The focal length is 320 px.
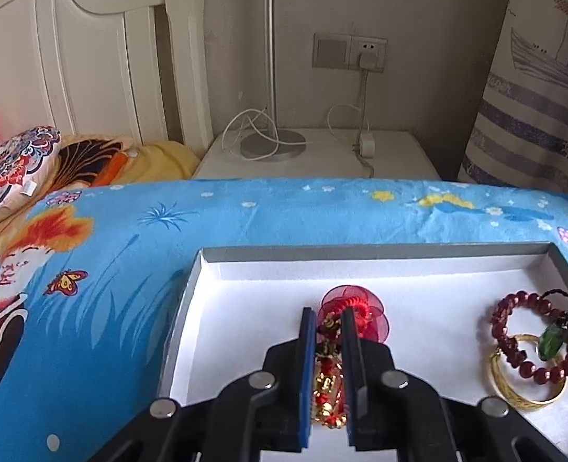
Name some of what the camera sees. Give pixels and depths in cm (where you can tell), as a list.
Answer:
- white tray (246,298): 22.3 cm
- blue cartoon bedsheet (110,313): 21.8 cm
- dark red bead bracelet (534,340)

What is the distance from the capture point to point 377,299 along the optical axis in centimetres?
19.9

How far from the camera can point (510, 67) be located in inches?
16.85

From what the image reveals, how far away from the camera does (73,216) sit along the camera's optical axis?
12.06 inches

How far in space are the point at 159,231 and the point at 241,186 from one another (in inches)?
3.80

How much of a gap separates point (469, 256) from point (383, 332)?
0.327ft

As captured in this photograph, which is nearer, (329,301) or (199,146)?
(329,301)

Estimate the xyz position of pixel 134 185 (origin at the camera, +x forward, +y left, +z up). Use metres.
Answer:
(0.352, 0.179, 0.054)

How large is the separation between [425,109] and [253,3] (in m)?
0.516

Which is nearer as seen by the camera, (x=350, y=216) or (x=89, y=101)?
(x=350, y=216)

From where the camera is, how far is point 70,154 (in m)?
0.675

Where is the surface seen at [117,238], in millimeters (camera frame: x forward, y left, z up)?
(274, 157, -6)

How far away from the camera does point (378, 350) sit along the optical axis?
0.088 metres

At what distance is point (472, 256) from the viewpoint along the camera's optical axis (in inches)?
8.60

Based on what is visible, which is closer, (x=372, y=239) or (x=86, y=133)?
(x=372, y=239)

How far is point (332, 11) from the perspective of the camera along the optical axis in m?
0.623

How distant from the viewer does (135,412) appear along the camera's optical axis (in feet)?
0.530

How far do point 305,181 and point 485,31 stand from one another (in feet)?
2.306
